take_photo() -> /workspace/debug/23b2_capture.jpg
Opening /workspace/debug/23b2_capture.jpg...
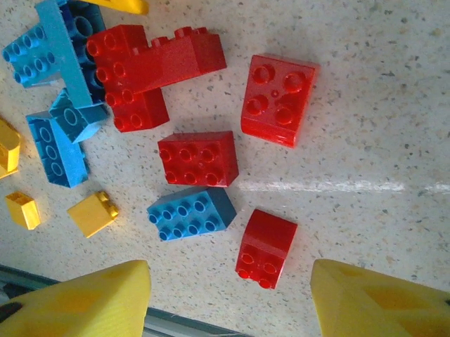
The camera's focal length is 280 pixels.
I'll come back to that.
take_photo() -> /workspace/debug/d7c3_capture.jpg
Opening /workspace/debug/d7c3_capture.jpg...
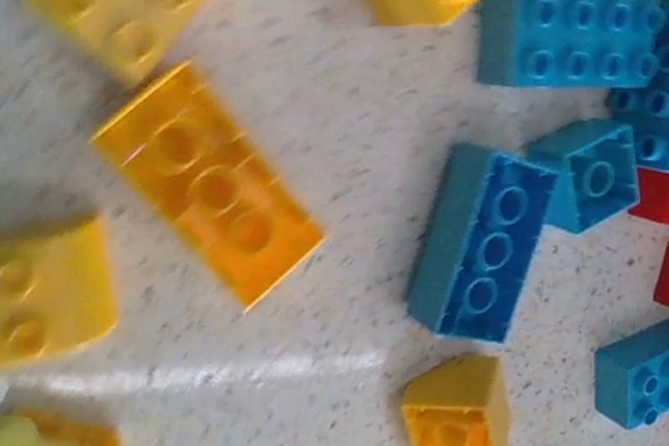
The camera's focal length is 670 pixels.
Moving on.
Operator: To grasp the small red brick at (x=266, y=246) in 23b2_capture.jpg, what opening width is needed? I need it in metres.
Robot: 0.031 meters
